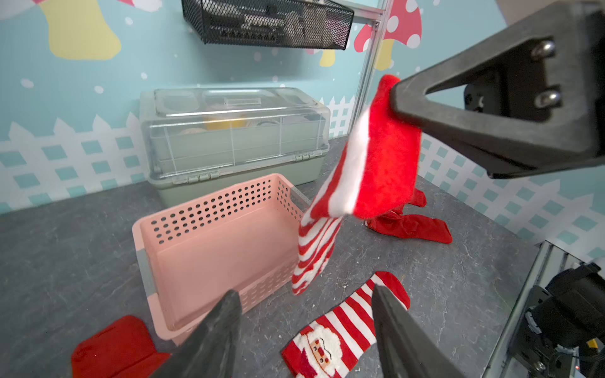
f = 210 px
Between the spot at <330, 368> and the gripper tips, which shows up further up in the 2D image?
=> The gripper tips are further up in the 2D image.
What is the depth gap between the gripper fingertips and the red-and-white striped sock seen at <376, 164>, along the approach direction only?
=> Roughly 28 millimeters.
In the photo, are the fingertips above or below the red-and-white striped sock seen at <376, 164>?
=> The fingertips appear below the red-and-white striped sock seen at <376, 164> in the photo.
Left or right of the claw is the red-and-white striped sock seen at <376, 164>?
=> Right, no doubt.
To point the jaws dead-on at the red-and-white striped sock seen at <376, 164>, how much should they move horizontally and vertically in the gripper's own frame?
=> Go 32 millimeters to the right and 52 millimeters up.
